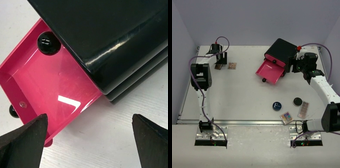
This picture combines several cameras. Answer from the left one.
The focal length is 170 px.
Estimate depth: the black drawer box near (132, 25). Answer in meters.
0.170 meters

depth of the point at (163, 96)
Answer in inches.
12.4 inches

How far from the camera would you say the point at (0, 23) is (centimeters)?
45.1 centimeters

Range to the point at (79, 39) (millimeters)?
178 millimeters

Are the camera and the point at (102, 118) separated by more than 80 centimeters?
no

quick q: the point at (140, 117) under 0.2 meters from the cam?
yes

